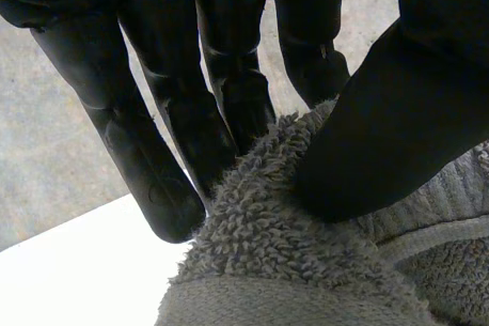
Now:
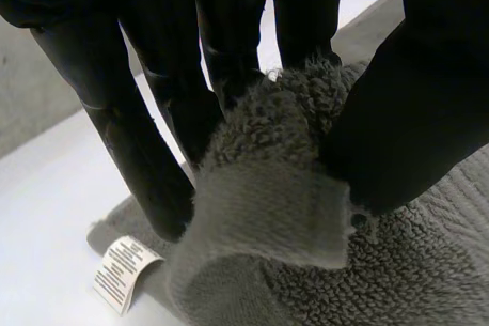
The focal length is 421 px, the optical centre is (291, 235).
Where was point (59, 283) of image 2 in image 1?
[142, 312]
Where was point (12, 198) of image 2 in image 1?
[130, 228]
